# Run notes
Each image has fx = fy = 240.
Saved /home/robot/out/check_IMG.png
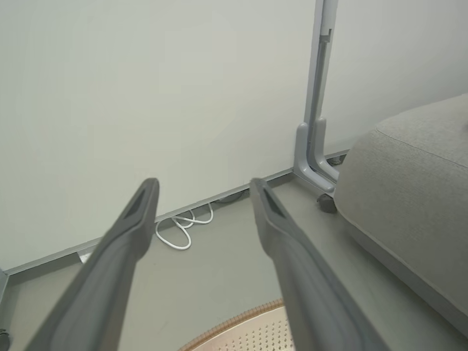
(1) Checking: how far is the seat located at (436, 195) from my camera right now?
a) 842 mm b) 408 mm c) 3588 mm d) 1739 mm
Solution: b)
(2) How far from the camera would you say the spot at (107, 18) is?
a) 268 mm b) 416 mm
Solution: b)
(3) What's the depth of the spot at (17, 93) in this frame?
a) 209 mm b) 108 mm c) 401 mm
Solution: c)
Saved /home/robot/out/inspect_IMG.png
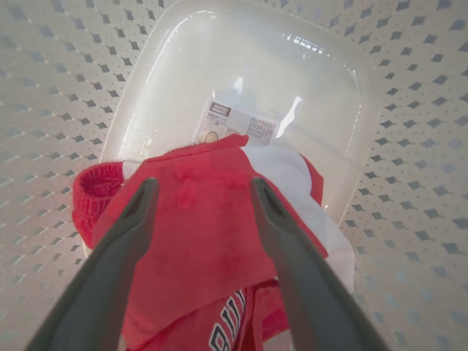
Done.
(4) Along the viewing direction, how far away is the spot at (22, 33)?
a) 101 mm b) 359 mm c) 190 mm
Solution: a)
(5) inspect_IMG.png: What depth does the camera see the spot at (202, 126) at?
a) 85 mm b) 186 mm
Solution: b)
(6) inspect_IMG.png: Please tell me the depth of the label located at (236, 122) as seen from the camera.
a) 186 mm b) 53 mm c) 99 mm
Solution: a)
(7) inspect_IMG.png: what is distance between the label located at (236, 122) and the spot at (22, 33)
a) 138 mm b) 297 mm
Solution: a)
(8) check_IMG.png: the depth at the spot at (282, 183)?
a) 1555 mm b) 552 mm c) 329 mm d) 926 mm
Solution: d)
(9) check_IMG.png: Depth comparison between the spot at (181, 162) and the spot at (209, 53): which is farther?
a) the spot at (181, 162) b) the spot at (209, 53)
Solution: a)
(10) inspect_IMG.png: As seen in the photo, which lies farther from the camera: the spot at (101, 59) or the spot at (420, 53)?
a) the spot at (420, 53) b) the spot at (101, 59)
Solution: b)
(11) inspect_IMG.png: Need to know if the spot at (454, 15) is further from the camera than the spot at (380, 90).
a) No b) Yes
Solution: a)
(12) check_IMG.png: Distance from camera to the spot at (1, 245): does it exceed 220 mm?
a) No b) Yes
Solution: b)
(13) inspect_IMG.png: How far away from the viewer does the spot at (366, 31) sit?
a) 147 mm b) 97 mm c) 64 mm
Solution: a)
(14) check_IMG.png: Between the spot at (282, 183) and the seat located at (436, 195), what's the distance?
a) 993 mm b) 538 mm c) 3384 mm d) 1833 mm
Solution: b)
